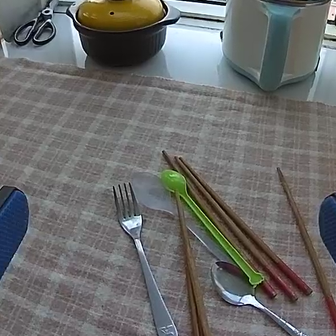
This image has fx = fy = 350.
**Question:** What is the distance between the camera and the checked woven cloth at pixel [66, 131], in inches? Number only.
**Answer:** 18

**Question:** In terms of depth, which comes first from the camera: the surface at [19, 162] or the surface at [150, 260]?
**Answer:** surface at [150, 260]

**Question:** I'd like the distance from the camera to the surface at [220, 216]. Report lengths in inches. Number only.
**Answer:** 15

**Question:** i need the depth for the surface at [196, 146]
Report lengths in inches. Number only.
**Answer:** 18

**Question:** i need the depth for the surface at [147, 25]
Report lengths in inches. Number only.
**Answer:** 20

**Question:** Depth estimate for the surface at [196, 293], please. Report lengths in inches. Number only.
**Answer:** 13

**Question:** Find the distance between the surface at [1, 214] and the camera. Report lengths in inches. Number only.
**Answer:** 4

